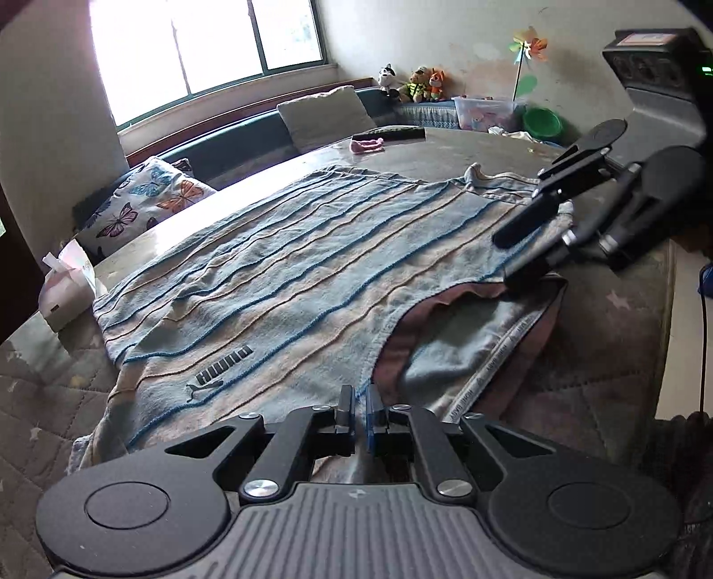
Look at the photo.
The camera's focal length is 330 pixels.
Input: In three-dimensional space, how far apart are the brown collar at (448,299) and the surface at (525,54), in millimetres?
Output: roughly 2048 mm
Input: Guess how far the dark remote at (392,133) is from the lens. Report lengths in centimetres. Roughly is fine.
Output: roughly 66 cm
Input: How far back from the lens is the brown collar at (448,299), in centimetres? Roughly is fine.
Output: roughly 22 cm
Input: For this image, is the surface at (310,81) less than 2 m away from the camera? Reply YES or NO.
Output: NO
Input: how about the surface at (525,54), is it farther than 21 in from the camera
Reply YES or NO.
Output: YES
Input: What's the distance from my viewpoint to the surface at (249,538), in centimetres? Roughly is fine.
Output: roughly 4 cm
